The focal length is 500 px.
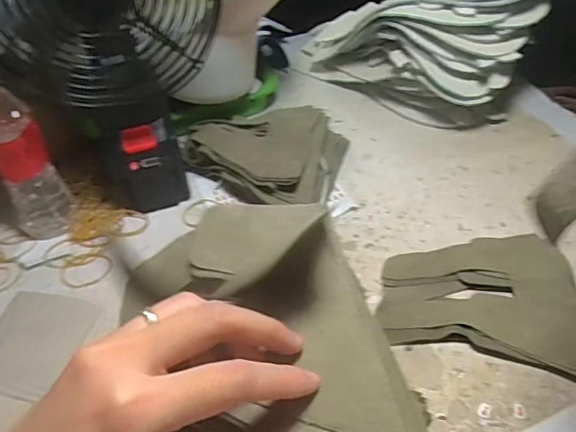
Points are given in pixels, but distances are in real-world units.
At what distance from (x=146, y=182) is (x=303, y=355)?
13.85 inches

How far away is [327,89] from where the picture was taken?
2.310ft

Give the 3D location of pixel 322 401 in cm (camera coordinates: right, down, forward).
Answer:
(1.5, 7.9, 21.4)

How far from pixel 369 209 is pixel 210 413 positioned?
1.254 feet

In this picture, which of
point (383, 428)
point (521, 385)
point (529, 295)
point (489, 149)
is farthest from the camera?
point (489, 149)

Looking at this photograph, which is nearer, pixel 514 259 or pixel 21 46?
pixel 514 259

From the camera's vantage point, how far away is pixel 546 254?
0.450 meters

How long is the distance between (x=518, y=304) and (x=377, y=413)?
0.268 metres

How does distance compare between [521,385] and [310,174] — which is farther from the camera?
[310,174]

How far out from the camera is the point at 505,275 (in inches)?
17.47

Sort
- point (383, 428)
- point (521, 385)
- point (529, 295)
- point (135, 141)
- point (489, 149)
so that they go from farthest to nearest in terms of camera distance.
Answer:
point (489, 149) → point (135, 141) → point (529, 295) → point (521, 385) → point (383, 428)

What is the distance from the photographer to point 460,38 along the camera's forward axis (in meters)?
0.538

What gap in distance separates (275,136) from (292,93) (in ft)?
0.578

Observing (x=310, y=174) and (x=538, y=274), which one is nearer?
(x=538, y=274)

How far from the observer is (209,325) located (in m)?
0.195

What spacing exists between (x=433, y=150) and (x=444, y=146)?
0.051ft

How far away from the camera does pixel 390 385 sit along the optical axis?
21.8 centimetres

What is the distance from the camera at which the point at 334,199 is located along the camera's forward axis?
1.806 feet

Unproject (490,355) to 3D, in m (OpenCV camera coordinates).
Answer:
(0.164, 0.113, 0.408)

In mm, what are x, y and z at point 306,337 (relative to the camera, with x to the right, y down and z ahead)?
(9, 57, 235)

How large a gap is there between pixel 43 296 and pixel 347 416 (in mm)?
381

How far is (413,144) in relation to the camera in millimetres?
603

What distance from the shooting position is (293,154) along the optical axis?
1.744ft
